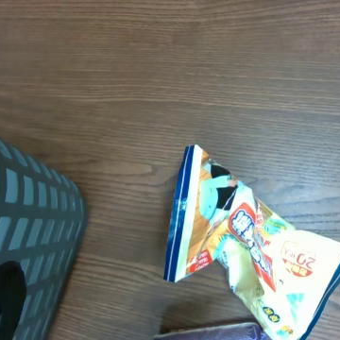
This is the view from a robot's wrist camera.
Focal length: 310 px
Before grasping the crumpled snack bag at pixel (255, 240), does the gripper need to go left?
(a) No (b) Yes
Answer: (a)
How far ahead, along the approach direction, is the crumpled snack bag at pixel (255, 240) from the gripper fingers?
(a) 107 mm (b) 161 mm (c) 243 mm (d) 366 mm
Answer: (b)
